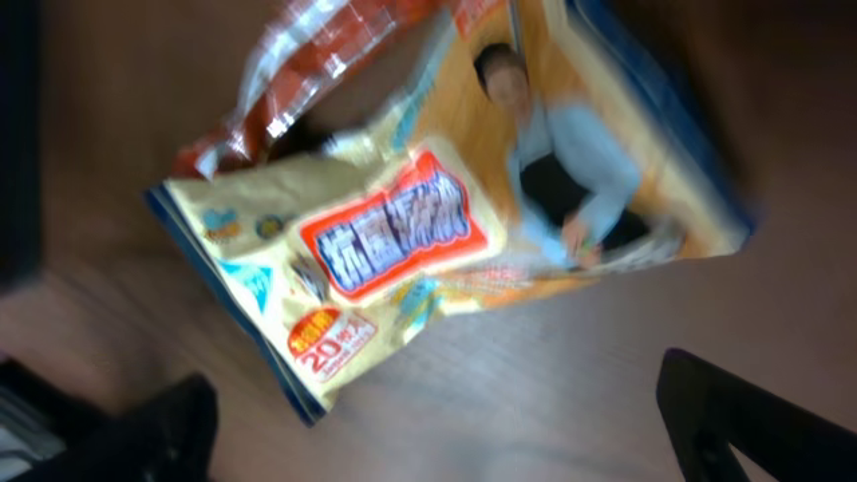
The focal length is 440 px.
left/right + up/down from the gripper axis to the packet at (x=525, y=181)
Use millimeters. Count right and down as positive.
32, -30
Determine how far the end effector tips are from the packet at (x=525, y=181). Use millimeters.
77
